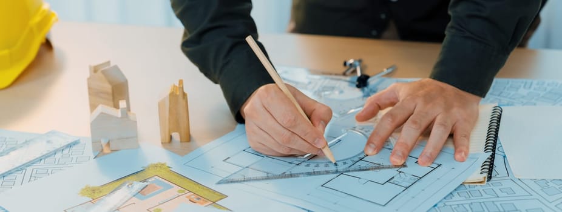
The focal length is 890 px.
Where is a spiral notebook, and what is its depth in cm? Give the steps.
Position in the image: (484, 142)
Opposite edges: (477, 184), (490, 105)
Size in the image = sqrt((490 - 477)**2 + (184 - 105)**2) = 80 px
True size ~ 9.6 cm
Depth = focal length * true size / size in the image = 890 * 9.6 / 80 = 106.8 cm
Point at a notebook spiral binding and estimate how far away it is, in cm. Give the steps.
Position in the image: (491, 142)
Opposite edges: (487, 180), (497, 106)
Size in the image = sqrt((497 - 487)**2 + (180 - 106)**2) = 75 px
True size ~ 8.9 cm
Depth = focal length * true size / size in the image = 890 * 8.9 / 75 = 105.6 cm
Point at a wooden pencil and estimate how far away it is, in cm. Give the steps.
Position in the image: (282, 86)
Opposite edges: (248, 36), (334, 162)
Size in the image = sqrt((334 - 248)**2 + (162 - 36)**2) = 153 px
True size ~ 17.0 cm
Depth = focal length * true size / size in the image = 890 * 17.0 / 153 = 98.9 cm
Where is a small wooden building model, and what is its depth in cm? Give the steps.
Position in the image: (174, 114)
Opposite edges: (170, 142), (179, 79)
Size in the image = sqrt((179 - 170)**2 + (142 - 79)**2) = 64 px
True size ~ 7.5 cm
Depth = focal length * true size / size in the image = 890 * 7.5 / 64 = 104.3 cm
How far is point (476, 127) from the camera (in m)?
1.088
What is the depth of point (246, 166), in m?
1.001
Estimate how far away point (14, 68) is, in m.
1.288
